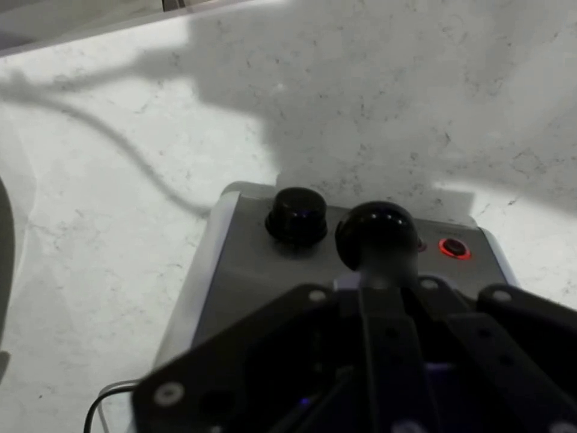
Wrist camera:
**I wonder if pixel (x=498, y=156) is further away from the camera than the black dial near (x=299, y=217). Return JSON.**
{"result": true}

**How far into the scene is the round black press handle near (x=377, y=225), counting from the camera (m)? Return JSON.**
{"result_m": 0.168}

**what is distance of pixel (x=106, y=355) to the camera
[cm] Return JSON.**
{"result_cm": 35.7}

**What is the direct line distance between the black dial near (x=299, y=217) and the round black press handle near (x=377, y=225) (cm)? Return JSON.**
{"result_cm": 4.2}

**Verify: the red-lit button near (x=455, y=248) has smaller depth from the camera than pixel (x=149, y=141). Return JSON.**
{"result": true}

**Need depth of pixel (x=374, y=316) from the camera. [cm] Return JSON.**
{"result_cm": 10.5}

